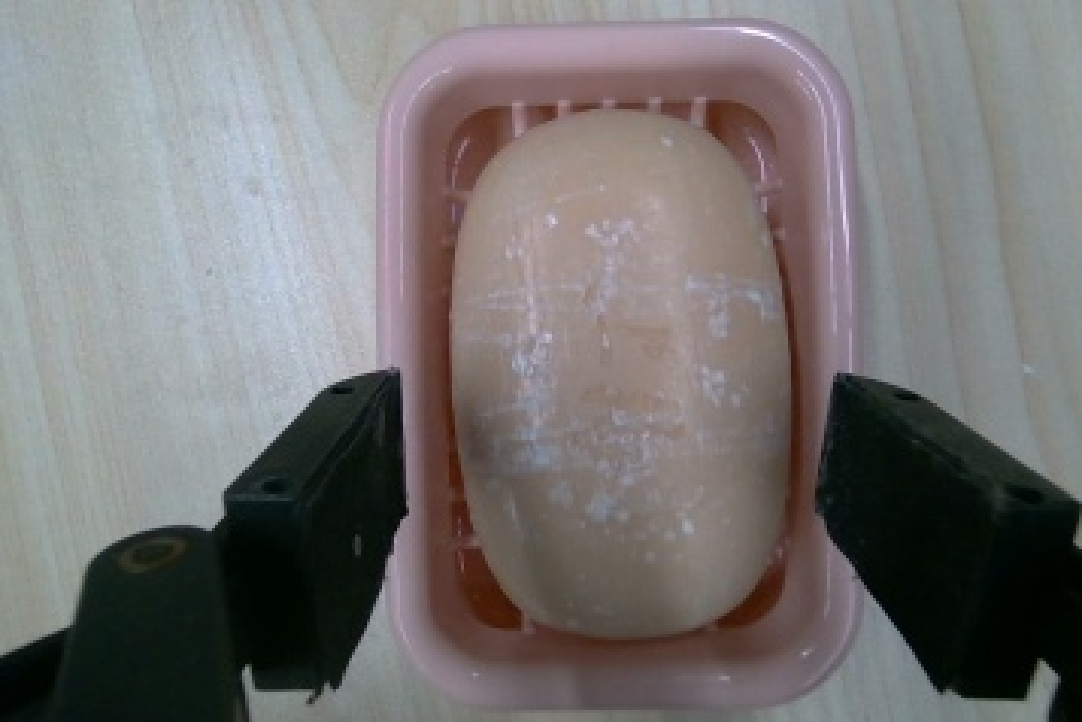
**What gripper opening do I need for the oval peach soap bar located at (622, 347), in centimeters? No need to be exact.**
~6 centimeters

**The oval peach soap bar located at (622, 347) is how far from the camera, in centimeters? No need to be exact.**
~10 centimeters

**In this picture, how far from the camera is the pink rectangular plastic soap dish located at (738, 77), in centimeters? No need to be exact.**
~12 centimeters

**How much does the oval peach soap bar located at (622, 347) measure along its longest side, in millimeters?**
~89 millimeters

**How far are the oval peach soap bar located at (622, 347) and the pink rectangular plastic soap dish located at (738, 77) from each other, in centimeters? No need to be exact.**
~6 centimeters

